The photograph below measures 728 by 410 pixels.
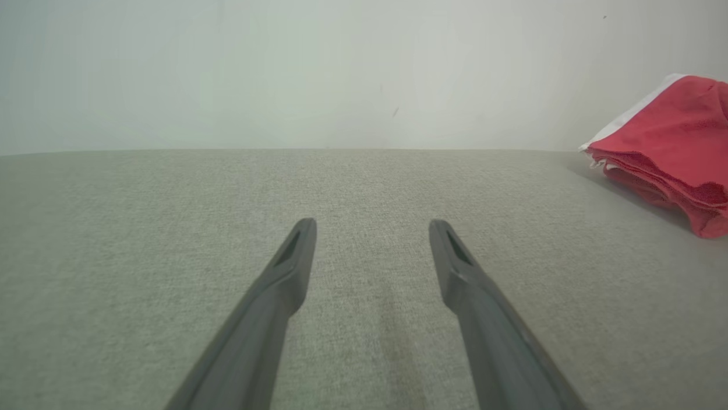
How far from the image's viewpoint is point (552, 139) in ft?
2.053

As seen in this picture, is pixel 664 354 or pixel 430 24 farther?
pixel 430 24

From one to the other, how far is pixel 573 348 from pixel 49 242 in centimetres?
28.6

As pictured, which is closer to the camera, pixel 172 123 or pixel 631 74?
pixel 172 123

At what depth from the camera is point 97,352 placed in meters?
0.108

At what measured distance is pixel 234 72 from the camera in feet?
1.327

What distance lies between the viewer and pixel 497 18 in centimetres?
45.4

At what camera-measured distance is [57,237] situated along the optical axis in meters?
0.158

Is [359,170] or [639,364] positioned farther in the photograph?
[359,170]

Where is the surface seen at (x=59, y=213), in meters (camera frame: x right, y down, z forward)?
(-0.202, 0.006, 0.176)

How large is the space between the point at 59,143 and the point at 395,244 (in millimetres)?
532

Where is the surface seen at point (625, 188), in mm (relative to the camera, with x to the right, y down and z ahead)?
(276, -17, 291)

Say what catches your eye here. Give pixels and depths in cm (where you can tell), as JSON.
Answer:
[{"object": "pale wall", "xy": [338, 67], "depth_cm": 43.6}, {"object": "garment", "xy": [670, 149]}]

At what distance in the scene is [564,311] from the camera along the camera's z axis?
15.0cm

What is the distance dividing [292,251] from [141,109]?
462 mm

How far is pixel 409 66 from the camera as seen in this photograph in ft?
1.514

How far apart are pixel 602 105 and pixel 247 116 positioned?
29.04 inches

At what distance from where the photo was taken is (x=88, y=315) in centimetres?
12.0
